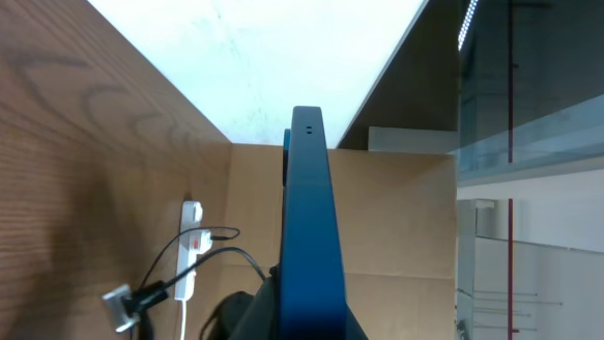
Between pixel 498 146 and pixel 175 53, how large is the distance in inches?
120.59

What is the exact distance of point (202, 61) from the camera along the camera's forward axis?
501mm

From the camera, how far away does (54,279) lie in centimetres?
33.6

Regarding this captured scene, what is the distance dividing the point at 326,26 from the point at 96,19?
259 millimetres

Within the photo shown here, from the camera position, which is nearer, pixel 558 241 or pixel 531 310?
pixel 558 241

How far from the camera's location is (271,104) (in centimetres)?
69.4

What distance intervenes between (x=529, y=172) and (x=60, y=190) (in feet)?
8.286

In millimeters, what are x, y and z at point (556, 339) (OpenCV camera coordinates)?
(2331, 1550, 3020)

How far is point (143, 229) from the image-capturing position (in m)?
0.530

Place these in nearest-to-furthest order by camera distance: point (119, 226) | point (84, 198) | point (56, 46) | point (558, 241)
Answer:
1. point (56, 46)
2. point (84, 198)
3. point (119, 226)
4. point (558, 241)

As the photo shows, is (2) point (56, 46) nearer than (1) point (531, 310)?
Yes

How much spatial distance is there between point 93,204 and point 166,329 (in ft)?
1.227

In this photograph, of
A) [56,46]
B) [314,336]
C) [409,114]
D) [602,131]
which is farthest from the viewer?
[602,131]

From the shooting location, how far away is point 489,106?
273.4 centimetres

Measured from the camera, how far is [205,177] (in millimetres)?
858

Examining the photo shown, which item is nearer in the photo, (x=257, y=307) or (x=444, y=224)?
(x=257, y=307)

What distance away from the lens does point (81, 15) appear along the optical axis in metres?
0.350

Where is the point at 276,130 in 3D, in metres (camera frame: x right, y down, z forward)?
(-0.072, -0.110, 0.935)

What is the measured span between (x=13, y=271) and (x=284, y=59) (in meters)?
0.385

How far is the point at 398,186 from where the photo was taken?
3.699 ft

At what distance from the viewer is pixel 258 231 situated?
3.654 feet

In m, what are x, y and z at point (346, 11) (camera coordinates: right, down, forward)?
(0.047, -0.168, 0.359)

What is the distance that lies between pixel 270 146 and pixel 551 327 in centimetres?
340.6
